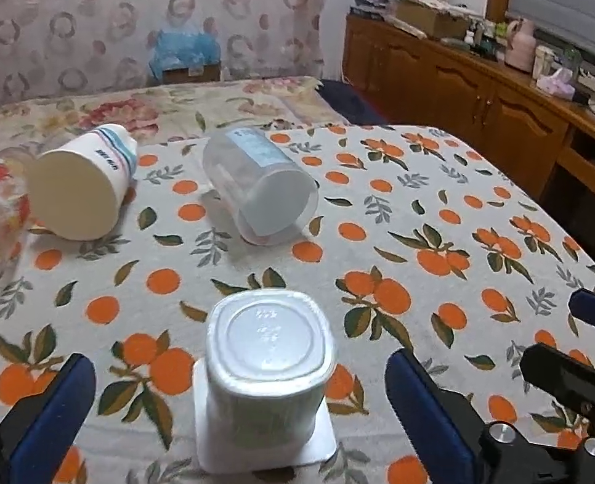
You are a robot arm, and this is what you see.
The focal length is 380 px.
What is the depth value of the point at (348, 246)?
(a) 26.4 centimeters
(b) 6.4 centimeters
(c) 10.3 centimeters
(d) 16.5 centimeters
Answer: (a)
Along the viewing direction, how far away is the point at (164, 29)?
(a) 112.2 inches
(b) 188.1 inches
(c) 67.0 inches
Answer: (c)
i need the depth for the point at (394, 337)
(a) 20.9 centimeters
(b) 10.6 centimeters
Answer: (a)
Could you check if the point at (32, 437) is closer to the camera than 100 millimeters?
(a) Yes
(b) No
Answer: (a)
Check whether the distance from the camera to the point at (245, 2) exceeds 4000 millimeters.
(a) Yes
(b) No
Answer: (b)
